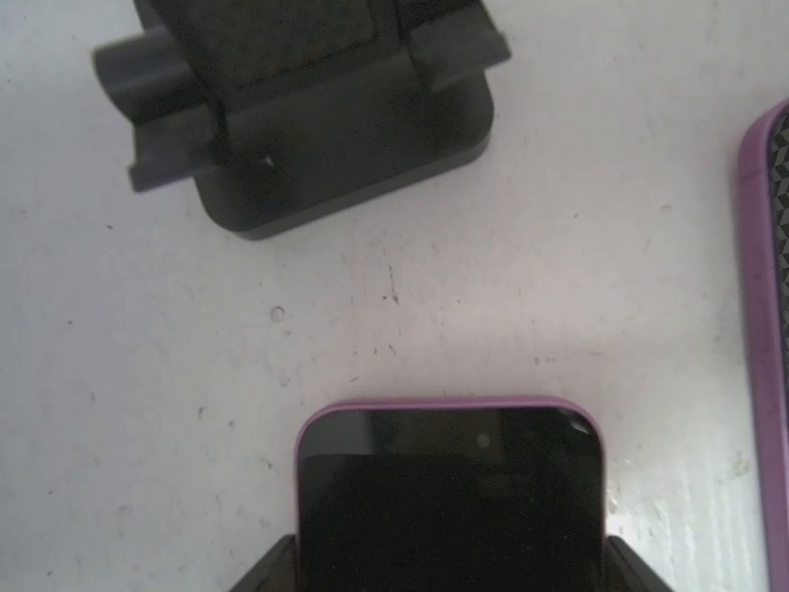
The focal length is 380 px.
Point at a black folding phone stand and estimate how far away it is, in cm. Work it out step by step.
Location: (298, 84)
Edges: (112, 101), (491, 101)
Size in the image = 491 - 112 = 379 px
Actual size: about 7.2 cm
Depth = focal length * actual size / size in the image = 380 * 7.2 / 379 = 7.2 cm
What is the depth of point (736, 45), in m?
0.096
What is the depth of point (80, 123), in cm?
9.3
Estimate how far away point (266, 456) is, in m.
0.096
